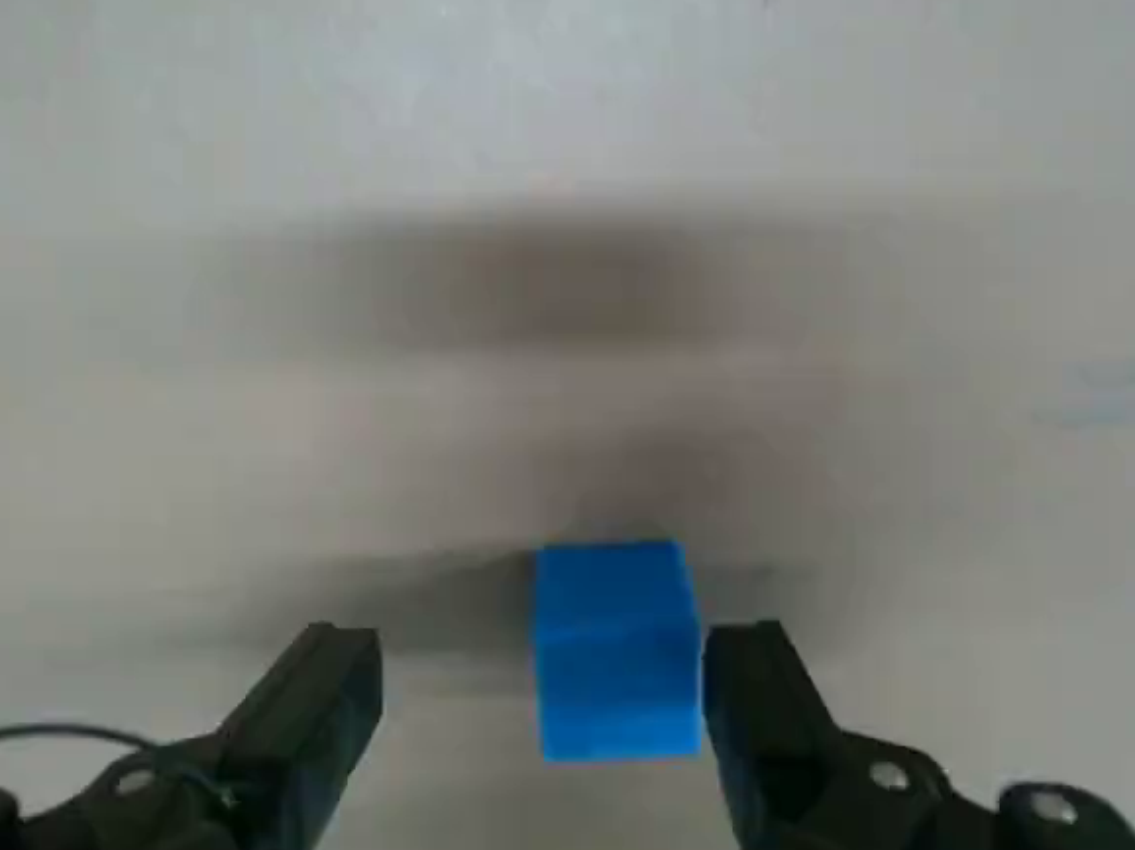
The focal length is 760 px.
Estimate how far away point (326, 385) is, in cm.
17.2
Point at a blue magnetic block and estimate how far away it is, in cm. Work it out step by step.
Pixel: (617, 648)
Edge pixels: (613, 544), (621, 758)
Apparent size = √((621 − 613)² + (758 − 544)²) = 214 px
Real size ≈ 4.7 cm
Depth = focal length × real size / apparent size = 760 × 4.7 / 214 = 16.7 cm
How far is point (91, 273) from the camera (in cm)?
16.2
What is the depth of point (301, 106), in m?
0.15
